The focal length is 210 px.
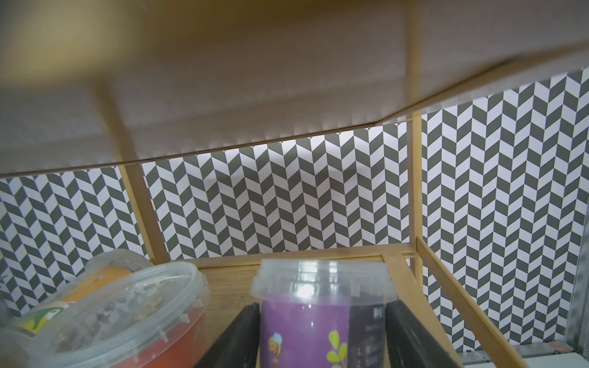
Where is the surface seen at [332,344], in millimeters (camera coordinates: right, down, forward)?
(11, 55, 79)

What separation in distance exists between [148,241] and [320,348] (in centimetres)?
28.5

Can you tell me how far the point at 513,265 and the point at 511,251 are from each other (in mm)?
31

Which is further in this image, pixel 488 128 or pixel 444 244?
pixel 444 244

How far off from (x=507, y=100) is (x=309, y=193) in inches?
14.31

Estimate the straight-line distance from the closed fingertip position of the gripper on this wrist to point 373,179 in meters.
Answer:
0.310

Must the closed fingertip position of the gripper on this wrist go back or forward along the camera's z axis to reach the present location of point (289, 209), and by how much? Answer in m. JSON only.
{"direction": "forward", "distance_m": 0.294}

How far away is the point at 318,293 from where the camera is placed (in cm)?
8.3

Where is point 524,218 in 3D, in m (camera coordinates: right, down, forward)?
(0.416, 0.050, 0.389)

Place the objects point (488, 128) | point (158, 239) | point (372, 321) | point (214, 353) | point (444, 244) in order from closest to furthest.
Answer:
point (214, 353), point (372, 321), point (158, 239), point (488, 128), point (444, 244)

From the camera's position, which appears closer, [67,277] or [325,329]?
[325,329]

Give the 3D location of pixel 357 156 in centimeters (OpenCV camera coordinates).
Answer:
(9.3, -5.5, 36.2)

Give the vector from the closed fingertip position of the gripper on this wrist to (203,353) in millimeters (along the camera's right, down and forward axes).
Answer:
(-59, 37, 23)

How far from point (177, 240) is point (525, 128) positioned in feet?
2.179

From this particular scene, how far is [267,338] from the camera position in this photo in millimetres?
86

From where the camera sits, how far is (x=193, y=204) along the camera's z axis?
0.392 metres

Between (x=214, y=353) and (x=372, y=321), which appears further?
(x=372, y=321)

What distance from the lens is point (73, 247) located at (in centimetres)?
41.7

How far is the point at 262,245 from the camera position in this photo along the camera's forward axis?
41.2 cm

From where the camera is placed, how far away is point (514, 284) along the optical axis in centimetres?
42.2

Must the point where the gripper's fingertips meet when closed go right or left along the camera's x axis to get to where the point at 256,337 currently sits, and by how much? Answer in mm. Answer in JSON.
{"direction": "left", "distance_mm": 21}

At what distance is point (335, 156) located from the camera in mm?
363

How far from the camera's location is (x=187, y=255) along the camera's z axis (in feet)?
1.364

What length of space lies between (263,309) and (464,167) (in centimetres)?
41.7

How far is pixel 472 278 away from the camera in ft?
1.372

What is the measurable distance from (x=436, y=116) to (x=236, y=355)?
41.1 cm

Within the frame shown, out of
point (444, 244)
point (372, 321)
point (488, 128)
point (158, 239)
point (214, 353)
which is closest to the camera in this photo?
point (214, 353)
